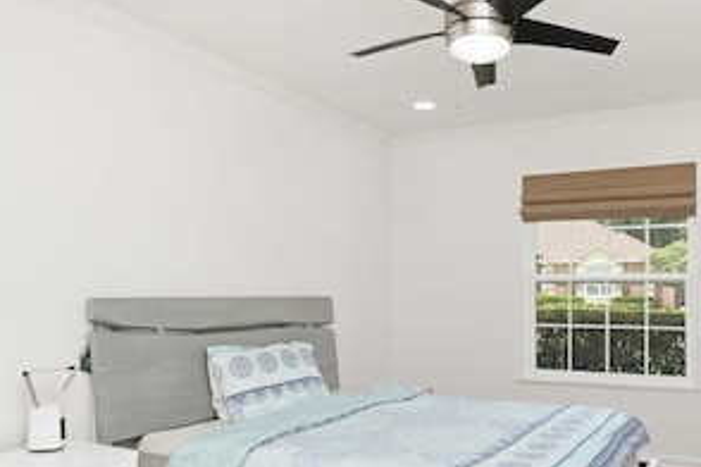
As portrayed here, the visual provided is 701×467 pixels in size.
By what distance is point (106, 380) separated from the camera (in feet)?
10.3

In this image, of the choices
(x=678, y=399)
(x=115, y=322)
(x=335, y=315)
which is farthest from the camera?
(x=335, y=315)

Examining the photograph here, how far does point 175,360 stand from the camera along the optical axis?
3.44 metres

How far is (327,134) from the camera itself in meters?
4.79

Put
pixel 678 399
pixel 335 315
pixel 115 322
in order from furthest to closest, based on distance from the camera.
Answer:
pixel 335 315, pixel 678 399, pixel 115 322

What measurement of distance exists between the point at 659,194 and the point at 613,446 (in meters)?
2.22

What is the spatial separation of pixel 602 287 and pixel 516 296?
66 cm

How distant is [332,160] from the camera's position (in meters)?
4.82

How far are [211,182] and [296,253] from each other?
2.67ft

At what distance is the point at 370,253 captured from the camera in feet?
17.0

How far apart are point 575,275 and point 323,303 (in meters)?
1.89

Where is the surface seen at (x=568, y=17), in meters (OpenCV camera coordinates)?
(1.05, -1.01, 3.01)

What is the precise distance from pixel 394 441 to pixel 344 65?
2233 mm

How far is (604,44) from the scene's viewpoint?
7.70ft

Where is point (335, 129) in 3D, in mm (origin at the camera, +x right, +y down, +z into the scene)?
(-60, -728, 4861)

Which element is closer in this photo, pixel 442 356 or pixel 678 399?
pixel 678 399

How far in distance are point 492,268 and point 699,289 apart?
1.56m

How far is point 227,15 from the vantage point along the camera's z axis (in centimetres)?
335

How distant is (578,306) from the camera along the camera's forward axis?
4588 millimetres

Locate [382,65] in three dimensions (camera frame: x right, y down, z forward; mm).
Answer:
(227, -952, 3859)

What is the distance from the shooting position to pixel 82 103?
3.31m

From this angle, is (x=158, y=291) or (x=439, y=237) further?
(x=439, y=237)
